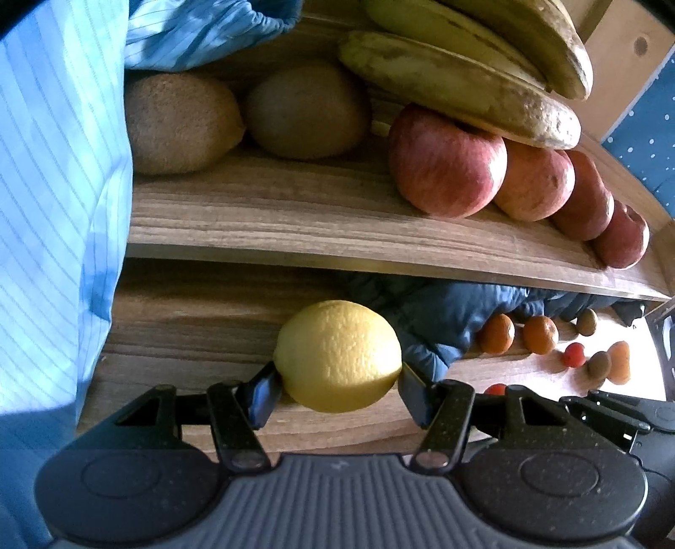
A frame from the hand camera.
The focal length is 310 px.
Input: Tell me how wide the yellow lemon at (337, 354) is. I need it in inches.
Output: Just about 2 in.
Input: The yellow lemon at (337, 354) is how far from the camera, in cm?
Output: That's 11 cm.
